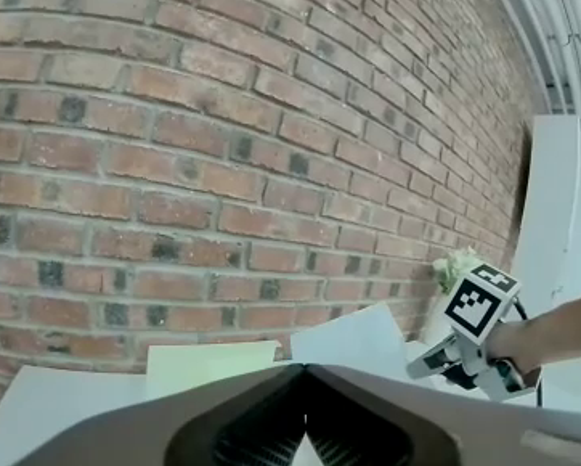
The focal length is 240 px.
> Pixel (331, 230) vs pixel (140, 341), which is nearer the lens?
pixel (140, 341)
> For the log: distance between pixel (331, 230) and pixel (341, 159)? [metres] A rough figure will do. Digits only.
0.15
> Let me know the depth of pixel (177, 143). [metres] A rough figure will do. Digits only.
0.34
